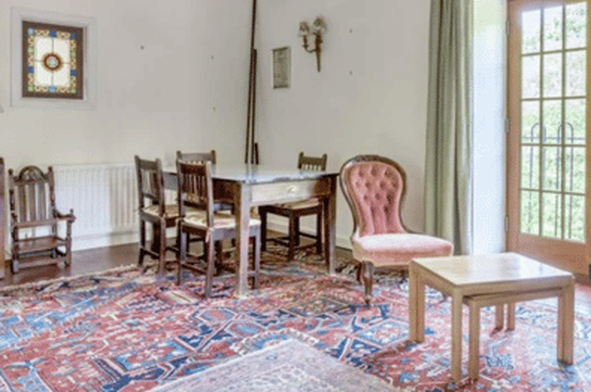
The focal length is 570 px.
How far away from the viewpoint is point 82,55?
550 centimetres

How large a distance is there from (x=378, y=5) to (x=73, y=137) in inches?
122

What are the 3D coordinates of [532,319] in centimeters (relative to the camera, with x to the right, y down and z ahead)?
(142, 74, 337)

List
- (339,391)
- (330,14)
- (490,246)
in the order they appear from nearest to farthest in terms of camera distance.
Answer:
(339,391), (490,246), (330,14)

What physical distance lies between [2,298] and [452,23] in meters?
3.78

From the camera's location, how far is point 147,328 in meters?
3.32

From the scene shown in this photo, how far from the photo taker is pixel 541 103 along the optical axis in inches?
171

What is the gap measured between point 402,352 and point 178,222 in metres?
2.00

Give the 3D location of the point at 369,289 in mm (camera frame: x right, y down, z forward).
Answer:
(484, 606, 3694)

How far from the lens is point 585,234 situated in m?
4.15

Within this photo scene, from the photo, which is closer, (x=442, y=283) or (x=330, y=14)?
(x=442, y=283)

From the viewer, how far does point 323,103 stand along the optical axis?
5.79 meters

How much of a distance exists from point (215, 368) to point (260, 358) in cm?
23

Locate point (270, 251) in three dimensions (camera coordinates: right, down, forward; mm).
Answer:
(-217, 502, 5289)

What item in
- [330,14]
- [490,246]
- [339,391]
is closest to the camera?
[339,391]

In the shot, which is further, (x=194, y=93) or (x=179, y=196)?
(x=194, y=93)

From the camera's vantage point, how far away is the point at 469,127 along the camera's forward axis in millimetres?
4318

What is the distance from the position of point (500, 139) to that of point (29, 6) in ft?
14.0

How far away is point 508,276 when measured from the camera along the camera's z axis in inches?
105

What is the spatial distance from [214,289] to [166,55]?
296 centimetres

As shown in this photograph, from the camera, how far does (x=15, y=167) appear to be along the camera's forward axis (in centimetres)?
518

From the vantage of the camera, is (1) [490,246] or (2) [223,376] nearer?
(2) [223,376]

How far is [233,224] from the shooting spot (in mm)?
4076
